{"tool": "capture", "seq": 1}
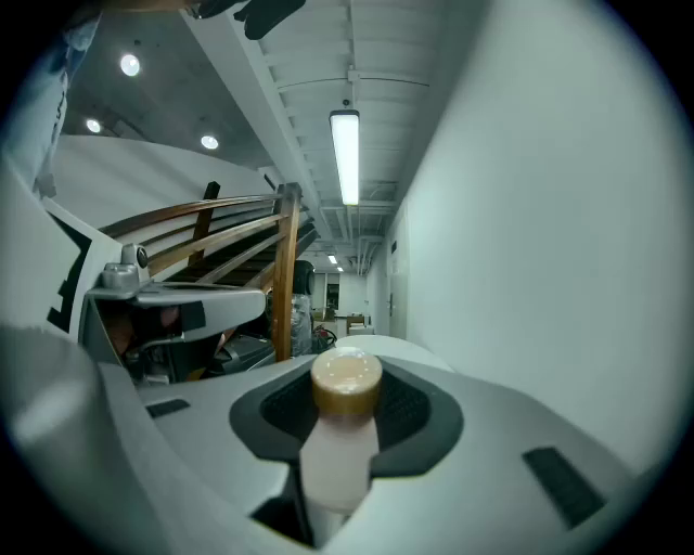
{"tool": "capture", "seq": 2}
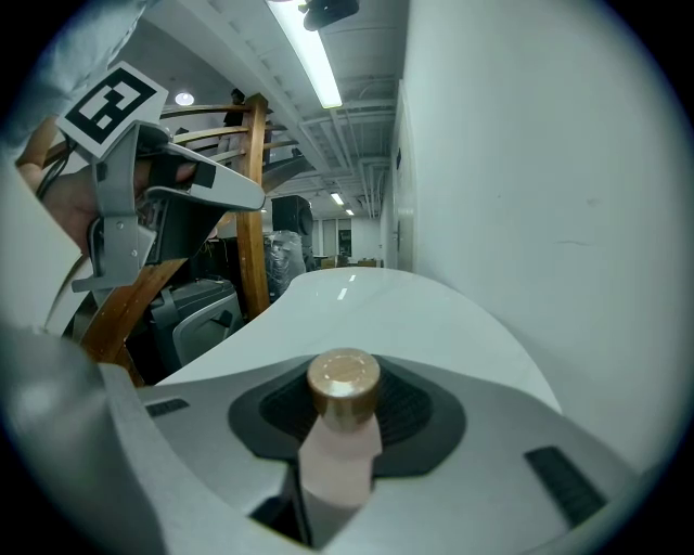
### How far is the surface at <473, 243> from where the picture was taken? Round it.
It's about 0.4 metres away.

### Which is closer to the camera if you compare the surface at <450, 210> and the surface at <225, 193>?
The surface at <225, 193> is nearer the lens.

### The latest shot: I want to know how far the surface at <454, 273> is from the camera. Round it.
Looks like 0.5 metres.

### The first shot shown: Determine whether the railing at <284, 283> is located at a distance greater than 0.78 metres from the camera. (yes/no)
Yes.

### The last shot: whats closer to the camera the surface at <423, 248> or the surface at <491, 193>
I'd say the surface at <491, 193>.

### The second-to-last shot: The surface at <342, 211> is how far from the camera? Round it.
It's about 2.2 metres away.

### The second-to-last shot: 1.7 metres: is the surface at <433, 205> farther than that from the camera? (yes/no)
No.

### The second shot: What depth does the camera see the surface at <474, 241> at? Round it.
Around 0.4 metres.

